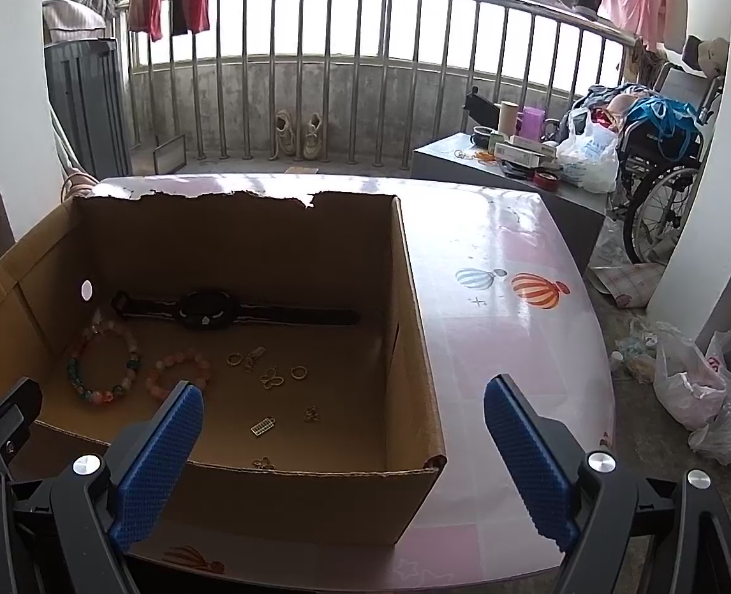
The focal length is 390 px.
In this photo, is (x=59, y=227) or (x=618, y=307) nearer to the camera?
(x=59, y=227)

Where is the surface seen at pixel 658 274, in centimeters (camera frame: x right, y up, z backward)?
(106.7, 6.9, -113.0)

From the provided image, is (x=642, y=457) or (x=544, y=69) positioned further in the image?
(x=544, y=69)

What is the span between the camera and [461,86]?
1.753m

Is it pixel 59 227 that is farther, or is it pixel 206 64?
pixel 206 64

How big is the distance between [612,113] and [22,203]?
6.516ft

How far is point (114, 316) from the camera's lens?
0.312 metres

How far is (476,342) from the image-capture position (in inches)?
13.12

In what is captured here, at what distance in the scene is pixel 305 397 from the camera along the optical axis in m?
0.275

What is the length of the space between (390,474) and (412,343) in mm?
67

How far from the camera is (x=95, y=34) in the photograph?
127.5cm

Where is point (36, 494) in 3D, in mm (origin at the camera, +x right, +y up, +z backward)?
(-68, -43, -53)

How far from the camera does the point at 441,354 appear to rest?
0.320 m

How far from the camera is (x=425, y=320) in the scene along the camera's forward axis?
35.2 centimetres

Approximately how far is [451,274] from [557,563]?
305mm

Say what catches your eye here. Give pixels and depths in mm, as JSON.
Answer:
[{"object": "table", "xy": [505, 305], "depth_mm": 379}]

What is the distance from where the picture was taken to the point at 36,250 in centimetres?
23.1

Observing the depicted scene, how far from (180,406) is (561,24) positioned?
2238 mm
